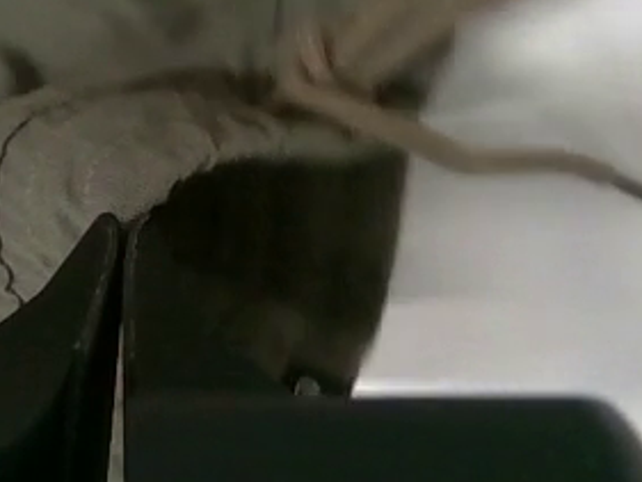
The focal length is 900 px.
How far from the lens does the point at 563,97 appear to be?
0.22 metres

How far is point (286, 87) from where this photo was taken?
0.23 meters

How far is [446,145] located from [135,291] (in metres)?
0.14

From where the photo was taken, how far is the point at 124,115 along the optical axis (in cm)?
22.2

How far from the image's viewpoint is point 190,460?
0.03 meters

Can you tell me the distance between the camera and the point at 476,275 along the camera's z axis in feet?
0.83

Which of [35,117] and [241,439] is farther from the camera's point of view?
[35,117]

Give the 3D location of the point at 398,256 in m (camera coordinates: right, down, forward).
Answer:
(0.020, 0.004, 0.257)

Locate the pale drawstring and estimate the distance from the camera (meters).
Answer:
(455, 151), 0.236 meters

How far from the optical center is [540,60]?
0.720 ft

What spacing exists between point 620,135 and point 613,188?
0.01 meters

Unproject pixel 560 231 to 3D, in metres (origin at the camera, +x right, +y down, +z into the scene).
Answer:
(0.059, -0.003, 0.241)

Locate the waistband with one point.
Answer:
(119, 156)

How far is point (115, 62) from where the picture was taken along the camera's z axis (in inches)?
9.73

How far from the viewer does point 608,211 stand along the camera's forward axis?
0.771ft

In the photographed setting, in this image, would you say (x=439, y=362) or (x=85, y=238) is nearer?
(x=85, y=238)

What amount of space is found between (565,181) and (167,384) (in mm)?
171

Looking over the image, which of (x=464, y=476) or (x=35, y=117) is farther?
(x=35, y=117)

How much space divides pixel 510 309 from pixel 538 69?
0.225 feet
